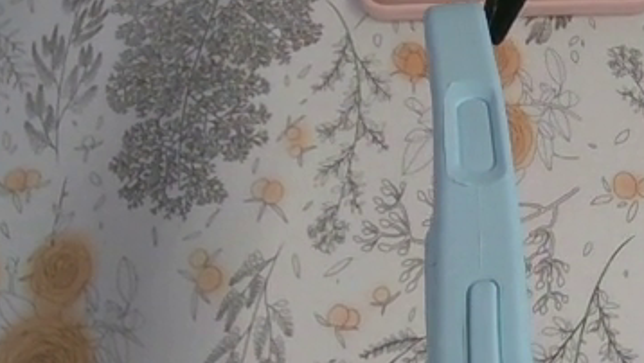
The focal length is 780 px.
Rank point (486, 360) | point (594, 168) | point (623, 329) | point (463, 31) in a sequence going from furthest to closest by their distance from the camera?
point (594, 168)
point (623, 329)
point (463, 31)
point (486, 360)

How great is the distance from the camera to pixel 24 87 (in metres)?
0.413

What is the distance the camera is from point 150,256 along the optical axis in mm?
370

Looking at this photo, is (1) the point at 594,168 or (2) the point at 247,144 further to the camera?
(2) the point at 247,144

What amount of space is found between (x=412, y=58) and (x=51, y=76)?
0.586ft

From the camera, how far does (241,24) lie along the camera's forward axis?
15.92 inches

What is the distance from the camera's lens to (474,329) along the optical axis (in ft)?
0.295

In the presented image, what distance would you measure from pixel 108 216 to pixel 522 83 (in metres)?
0.202

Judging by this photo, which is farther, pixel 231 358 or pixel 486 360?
pixel 231 358

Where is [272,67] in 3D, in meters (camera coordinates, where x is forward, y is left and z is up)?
(0.393, 0.022, 0.056)

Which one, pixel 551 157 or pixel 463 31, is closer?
pixel 463 31

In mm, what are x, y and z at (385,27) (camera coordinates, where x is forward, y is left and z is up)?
(389, -33, 77)

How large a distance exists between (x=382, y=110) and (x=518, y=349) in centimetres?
29.2

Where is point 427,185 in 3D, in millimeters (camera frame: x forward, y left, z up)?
(357, -49, -2)

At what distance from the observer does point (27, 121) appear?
0.406 metres

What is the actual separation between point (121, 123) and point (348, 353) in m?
0.158

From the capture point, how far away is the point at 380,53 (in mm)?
385

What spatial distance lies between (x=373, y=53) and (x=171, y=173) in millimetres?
111

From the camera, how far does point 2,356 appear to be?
36.7 centimetres

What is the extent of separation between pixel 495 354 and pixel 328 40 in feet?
1.047

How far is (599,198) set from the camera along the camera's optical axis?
1.113 feet

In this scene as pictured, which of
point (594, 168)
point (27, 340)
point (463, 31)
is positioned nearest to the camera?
point (463, 31)

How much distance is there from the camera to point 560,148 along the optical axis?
1.152ft
